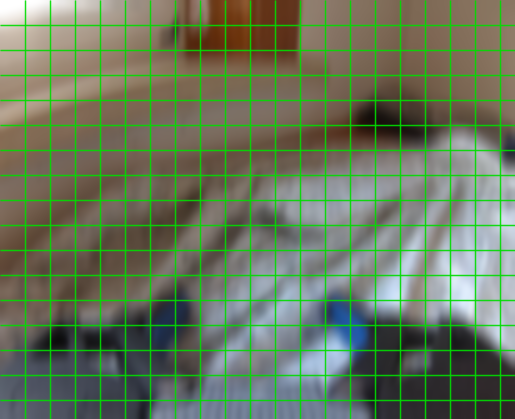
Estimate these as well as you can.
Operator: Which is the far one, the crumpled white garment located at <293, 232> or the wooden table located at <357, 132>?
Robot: The wooden table
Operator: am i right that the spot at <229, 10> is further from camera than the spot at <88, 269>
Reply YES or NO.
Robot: YES
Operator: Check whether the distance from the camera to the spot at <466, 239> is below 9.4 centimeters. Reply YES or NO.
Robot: NO
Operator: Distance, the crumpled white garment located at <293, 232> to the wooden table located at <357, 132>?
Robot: Roughly 34.7 centimeters
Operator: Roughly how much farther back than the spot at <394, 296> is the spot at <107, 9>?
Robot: Roughly 7.8 centimeters
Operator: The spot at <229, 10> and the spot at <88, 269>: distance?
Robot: Roughly 27.5 centimeters
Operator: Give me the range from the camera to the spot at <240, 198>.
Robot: Roughly 20.1 centimeters
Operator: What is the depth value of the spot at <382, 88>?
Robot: Roughly 63.0 centimeters
